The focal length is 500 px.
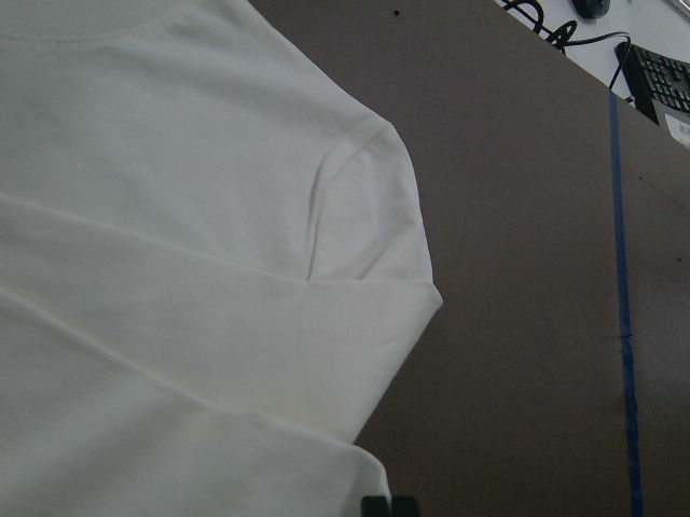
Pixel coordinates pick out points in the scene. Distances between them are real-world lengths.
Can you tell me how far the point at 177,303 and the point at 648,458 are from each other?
0.961ft

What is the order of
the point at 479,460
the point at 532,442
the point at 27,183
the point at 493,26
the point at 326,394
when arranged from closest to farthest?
the point at 27,183 < the point at 326,394 < the point at 479,460 < the point at 532,442 < the point at 493,26

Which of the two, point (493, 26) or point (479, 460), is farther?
point (493, 26)

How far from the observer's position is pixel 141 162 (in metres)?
0.201

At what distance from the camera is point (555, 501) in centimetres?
25.5

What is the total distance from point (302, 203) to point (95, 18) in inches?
4.59

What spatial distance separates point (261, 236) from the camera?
0.716 feet

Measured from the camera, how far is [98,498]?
0.522 ft

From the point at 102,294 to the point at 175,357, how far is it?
34 mm

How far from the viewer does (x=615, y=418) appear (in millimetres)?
299

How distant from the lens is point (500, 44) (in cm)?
36.5

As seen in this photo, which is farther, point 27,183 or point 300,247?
point 300,247

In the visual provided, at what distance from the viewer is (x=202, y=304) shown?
19.6cm

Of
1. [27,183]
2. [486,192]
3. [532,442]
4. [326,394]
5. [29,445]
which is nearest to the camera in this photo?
[29,445]

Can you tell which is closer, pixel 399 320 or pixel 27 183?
pixel 27 183

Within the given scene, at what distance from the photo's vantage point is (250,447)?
17.9 cm

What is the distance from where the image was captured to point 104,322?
176 mm

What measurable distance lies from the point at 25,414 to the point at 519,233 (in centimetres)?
26.6

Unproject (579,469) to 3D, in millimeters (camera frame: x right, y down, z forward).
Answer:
(127, 116, 271)

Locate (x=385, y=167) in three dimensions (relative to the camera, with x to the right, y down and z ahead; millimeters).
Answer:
(21, -48, 269)

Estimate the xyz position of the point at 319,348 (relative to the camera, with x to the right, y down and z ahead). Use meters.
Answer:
(-0.011, 0.039, 0.214)

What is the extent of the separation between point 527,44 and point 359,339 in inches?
11.63

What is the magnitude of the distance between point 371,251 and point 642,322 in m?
0.221
